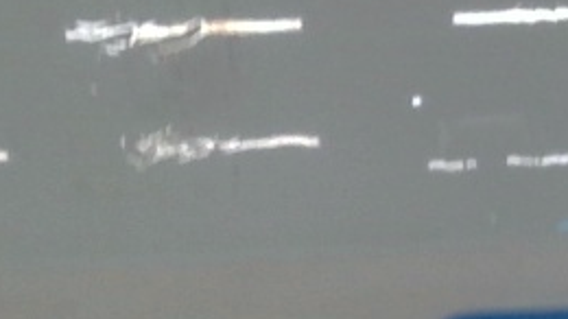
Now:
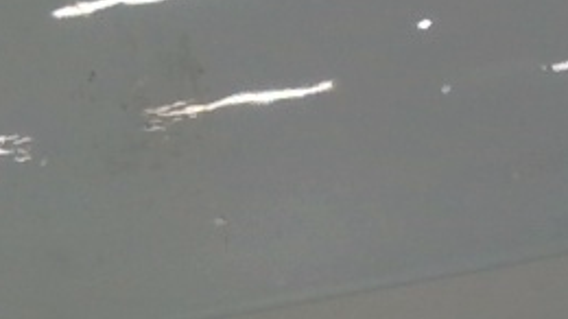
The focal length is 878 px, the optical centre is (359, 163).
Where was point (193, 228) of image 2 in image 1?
[207, 177]
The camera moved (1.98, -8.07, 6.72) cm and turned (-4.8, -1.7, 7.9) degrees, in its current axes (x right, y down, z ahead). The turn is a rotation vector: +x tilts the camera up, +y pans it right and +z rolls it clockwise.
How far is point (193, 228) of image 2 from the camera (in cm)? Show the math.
Same point in image 1: (207, 177)
Lens distortion: small
Corrected for the turn = (207, 177) rotated by (4.8, 1.7, -7.9) degrees = (232, 123)
Shift in y = 123 - 228 = -105 px
Pixels from centre = 123 - 163 = -40 px
Depth = (focal length * move down - pixels from centre * move ahead) / shift = (878 * (-8.07) - (-40) * 6.72) / (-105) = (-7085.46 - (-268.8)) / (-105) = -6816.66 / (-105) = 64.9 cm
